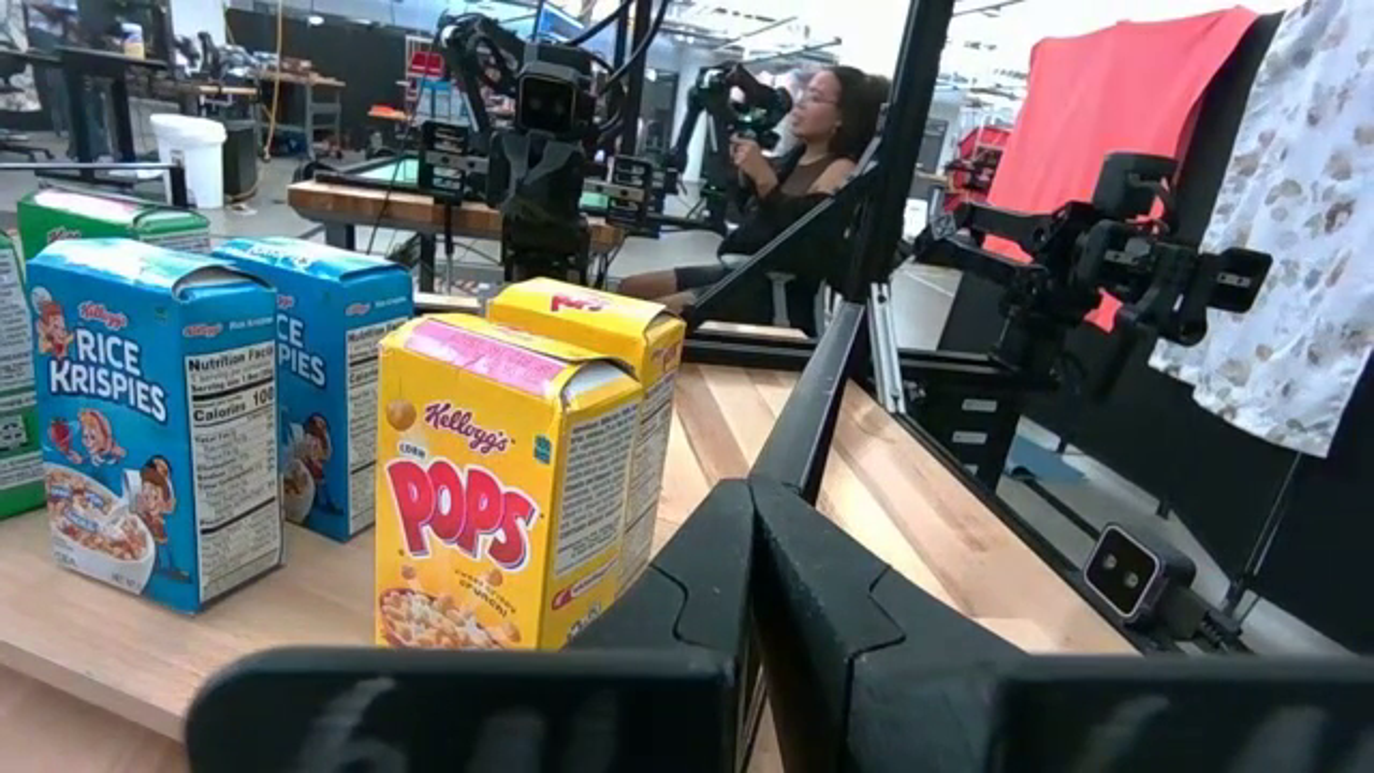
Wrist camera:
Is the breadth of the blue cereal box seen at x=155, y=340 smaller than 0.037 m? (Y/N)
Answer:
N
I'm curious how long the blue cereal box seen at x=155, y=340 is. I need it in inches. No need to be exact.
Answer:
I make the blue cereal box seen at x=155, y=340 about 5 in.
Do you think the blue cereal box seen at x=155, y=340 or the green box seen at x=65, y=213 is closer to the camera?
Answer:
The blue cereal box.
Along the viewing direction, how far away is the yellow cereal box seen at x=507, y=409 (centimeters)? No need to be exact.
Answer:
It's about 20 cm away.
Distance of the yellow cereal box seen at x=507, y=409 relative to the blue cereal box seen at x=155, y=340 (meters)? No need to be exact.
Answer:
Around 0.13 m.
